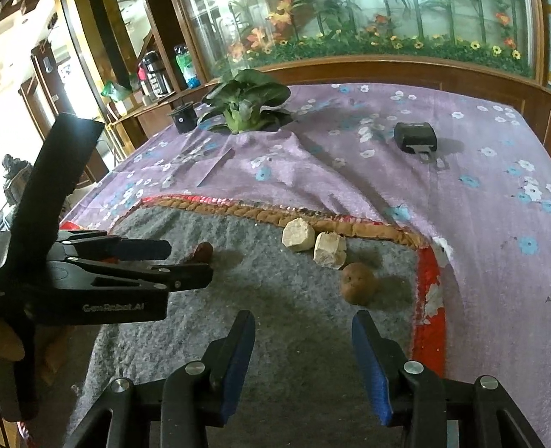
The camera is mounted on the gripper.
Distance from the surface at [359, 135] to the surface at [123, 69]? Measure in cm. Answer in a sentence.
The distance separating the surface at [123, 69] and the surface at [359, 135] is roughly 231.9 cm.
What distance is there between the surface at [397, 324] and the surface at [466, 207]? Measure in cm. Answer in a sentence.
As the crow flies, the surface at [397, 324] to the surface at [466, 207] is 14.0 cm.
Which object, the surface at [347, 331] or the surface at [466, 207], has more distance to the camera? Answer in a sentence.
Between the surface at [347, 331] and the surface at [466, 207], the object deeper in the scene is the surface at [466, 207].
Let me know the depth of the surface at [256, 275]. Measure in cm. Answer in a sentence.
In camera coordinates, the surface at [256, 275] has a depth of 20.0 cm.
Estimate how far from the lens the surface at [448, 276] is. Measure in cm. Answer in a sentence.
From the lens, the surface at [448, 276] is about 14.9 cm away.
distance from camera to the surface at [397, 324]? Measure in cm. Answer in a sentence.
Seen from the camera, the surface at [397, 324] lies at a depth of 13.8 cm.
